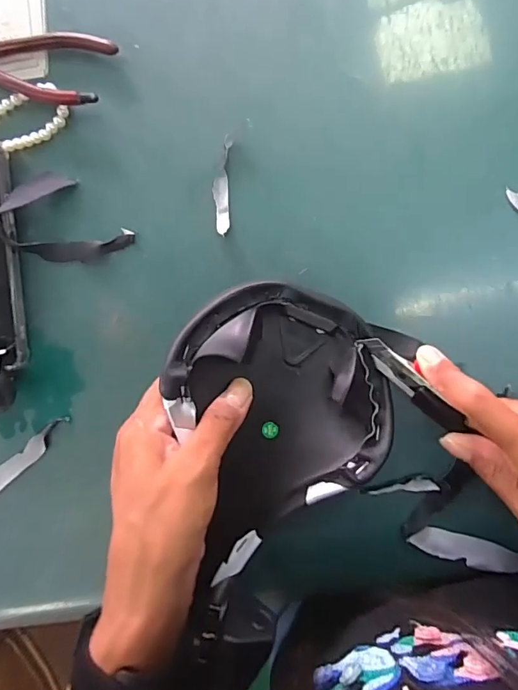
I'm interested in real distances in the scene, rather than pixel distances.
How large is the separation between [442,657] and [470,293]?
202mm

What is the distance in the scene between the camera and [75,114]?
12.95 inches

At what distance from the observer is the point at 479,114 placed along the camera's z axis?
287mm

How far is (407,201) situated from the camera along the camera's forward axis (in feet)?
1.016

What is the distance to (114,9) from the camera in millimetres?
313

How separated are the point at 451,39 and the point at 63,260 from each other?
12.37 inches

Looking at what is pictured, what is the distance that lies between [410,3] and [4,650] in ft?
2.363

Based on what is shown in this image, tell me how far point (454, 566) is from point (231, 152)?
0.314 m

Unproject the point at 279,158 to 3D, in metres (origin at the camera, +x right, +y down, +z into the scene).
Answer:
(0.014, -0.134, 0.310)

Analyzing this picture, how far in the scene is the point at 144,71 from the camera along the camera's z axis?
31.5 cm

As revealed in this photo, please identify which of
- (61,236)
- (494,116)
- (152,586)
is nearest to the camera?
(152,586)

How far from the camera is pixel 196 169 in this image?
1.038 ft

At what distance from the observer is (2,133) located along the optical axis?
1.136 ft

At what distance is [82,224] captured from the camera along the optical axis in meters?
0.337

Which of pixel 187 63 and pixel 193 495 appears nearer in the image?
pixel 193 495

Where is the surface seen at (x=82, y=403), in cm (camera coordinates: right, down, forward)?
(-12.9, 4.0, 35.2)

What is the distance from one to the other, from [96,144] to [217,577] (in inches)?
12.21

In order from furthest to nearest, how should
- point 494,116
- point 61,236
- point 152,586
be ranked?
point 61,236
point 494,116
point 152,586

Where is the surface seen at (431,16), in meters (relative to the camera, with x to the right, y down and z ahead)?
(0.118, -0.225, 0.282)

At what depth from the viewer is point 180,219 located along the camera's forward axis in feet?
1.056

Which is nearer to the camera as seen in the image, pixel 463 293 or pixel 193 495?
pixel 193 495

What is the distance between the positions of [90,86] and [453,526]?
15.63 inches

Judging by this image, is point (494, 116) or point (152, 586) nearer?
point (152, 586)
